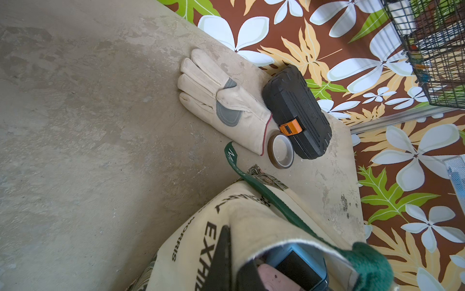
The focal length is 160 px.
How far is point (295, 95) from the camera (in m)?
0.429
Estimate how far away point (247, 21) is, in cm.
37.7
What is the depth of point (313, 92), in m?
0.594
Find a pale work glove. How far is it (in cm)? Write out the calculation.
Pixel: (220, 102)
Edge pixels: (180, 66), (264, 141)
Size in pixels = sqrt((264 - 180)^2 + (141 - 66)^2) = 113 px
True size: about 24.6 cm
Depth = focal length * true size / size in pixels = 160 * 24.6 / 113 = 34.8 cm
